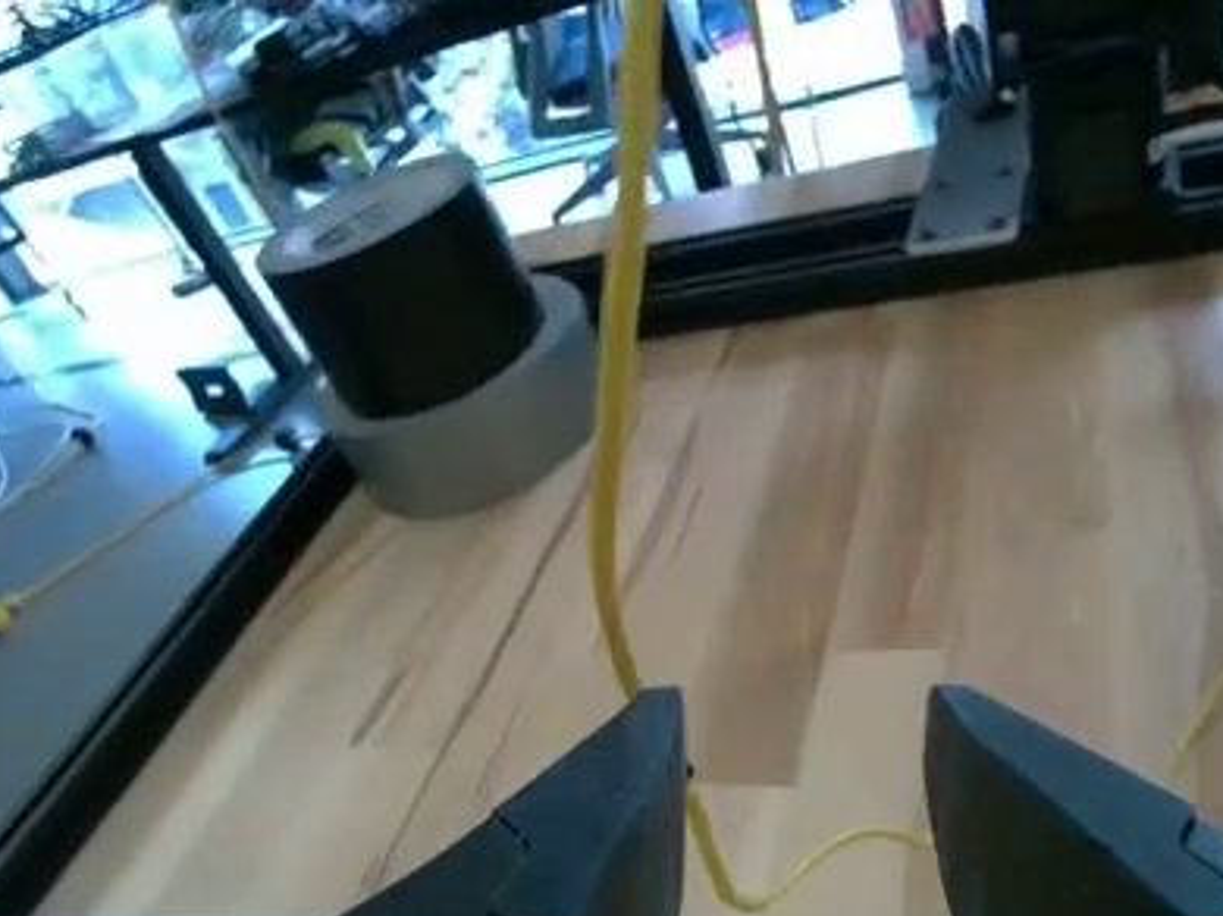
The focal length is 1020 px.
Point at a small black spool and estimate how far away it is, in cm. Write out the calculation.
Pixel: (390, 268)
Opposite edges: (306, 340), (506, 240)
Apparent size = √((506 - 306)² + (340 - 240)²) = 224 px
Physical size ≈ 9.9 cm
Depth = focal length × physical size / apparent size = 1020 × 9.9 / 224 = 45.1 cm
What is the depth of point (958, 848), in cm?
9.5
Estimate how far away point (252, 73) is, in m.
2.133
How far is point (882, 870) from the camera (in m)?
0.272
